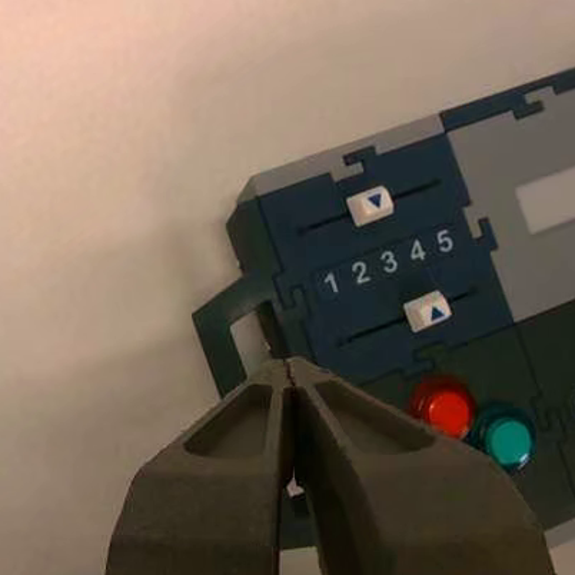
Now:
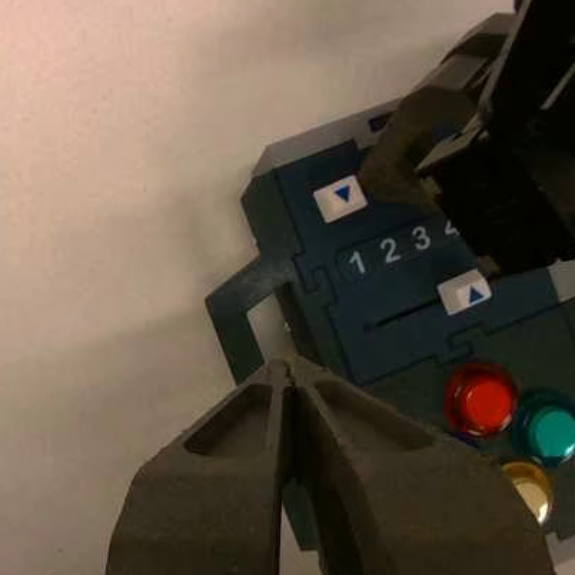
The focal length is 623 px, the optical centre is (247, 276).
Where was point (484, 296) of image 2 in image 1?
[444, 315]
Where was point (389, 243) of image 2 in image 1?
[360, 266]
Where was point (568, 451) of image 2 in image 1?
[522, 459]
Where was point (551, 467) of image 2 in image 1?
[507, 473]
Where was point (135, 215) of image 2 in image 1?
[127, 237]
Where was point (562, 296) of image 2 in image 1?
[516, 317]
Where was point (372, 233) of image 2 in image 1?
[345, 257]
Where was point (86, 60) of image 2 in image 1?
[85, 94]
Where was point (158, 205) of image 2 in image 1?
[148, 228]
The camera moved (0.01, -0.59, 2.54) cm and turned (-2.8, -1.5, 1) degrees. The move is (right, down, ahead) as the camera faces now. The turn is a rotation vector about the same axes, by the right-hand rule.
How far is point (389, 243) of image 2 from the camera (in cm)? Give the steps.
Same point in image 1: (360, 266)
Lens distortion: small
Without the rotation = (360, 266) rotated by (2.8, 1.5, -1) degrees = (377, 233)
Parallax in x = 377 − 389 = -12 px
Pixels from centre = 377 − 247 = 130 px
Depth = (focal length × move right − pixels from centre × move ahead) / parallax = (623 × 0.01 − 130 × 2.54) / (-12) = (6.23 − 330.2) / (-12) = -323.97 / (-12) = 27.0 cm
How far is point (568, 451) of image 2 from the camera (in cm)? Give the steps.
Same point in image 1: (522, 459)
Lens distortion: small
Without the rotation = (522, 459) rotated by (2.8, 1.5, -1) degrees = (541, 423)
Parallax in y = 423 − 451 = -28 px
Pixels from centre = 423 − 276 = 147 px
Depth = (focal length × move down − pixels from centre × move ahead) / parallax = (623 × (-0.59) − 147 × 2.54) / (-28) = (-367.57 − 373.38) / (-28) = -740.95 / (-28) = 26.5 cm
